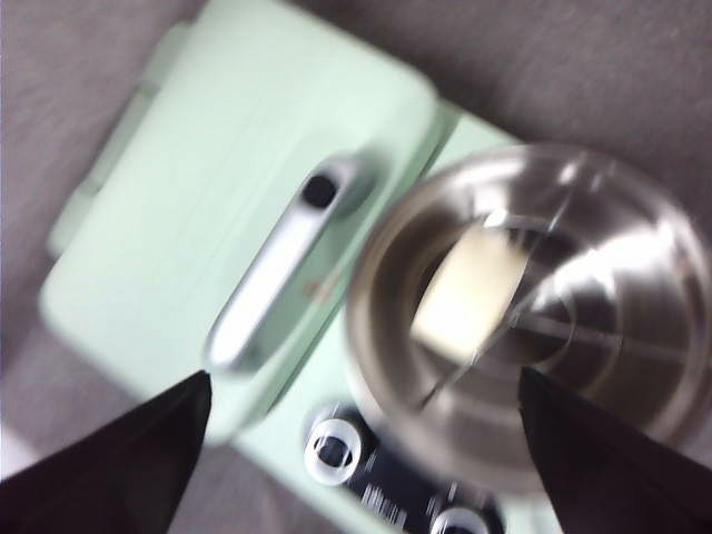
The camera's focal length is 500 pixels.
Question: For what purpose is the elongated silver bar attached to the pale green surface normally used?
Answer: Gripping, to open or lift

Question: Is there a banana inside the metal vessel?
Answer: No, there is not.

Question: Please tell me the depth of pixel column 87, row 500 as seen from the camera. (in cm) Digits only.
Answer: 7.7

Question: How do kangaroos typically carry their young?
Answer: Female kangaroos carry their young in a pouch on the abdomen.

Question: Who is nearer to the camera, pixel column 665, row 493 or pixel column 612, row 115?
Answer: pixel column 665, row 493

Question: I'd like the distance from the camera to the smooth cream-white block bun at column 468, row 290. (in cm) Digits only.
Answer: 23.1

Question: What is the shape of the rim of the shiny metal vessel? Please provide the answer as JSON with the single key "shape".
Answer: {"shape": "round"}

